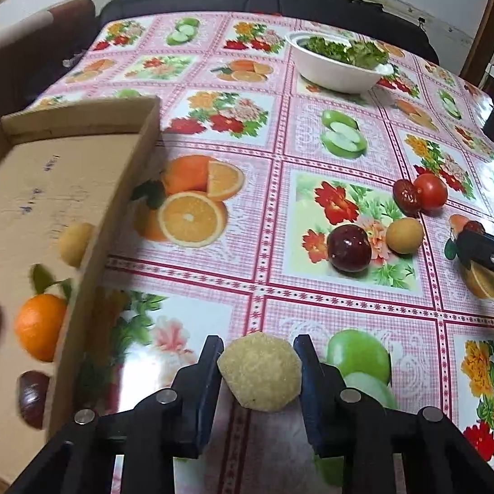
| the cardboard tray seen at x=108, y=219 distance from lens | 13 centimeters. |
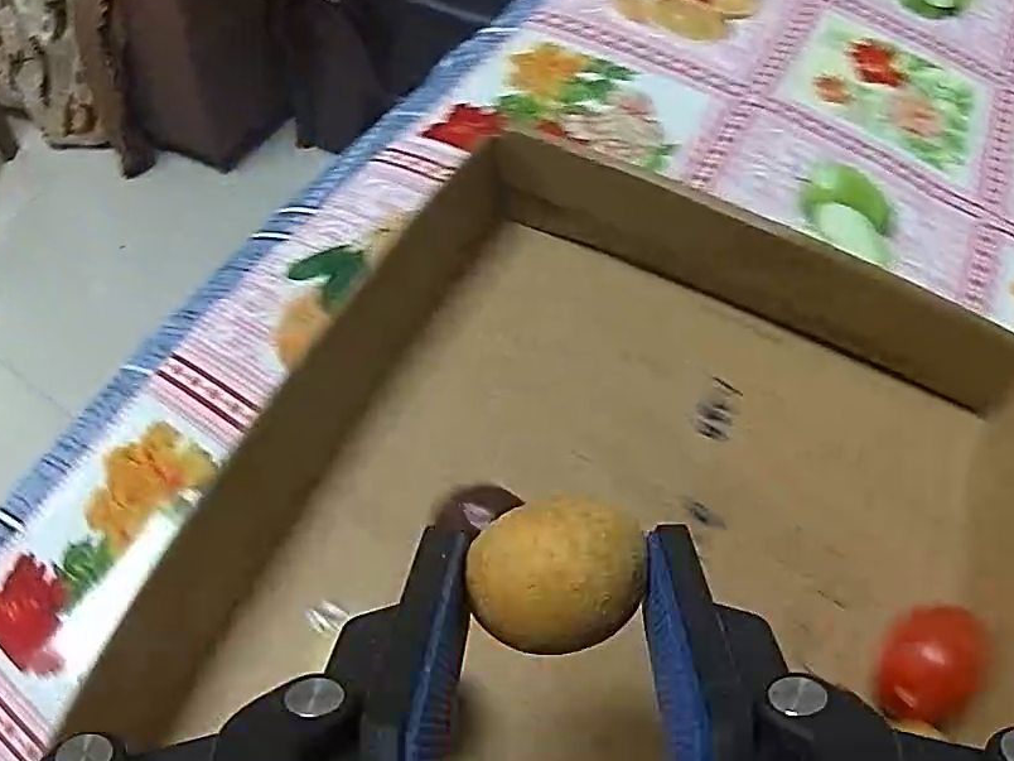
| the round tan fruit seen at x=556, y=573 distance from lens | 11 centimeters. |
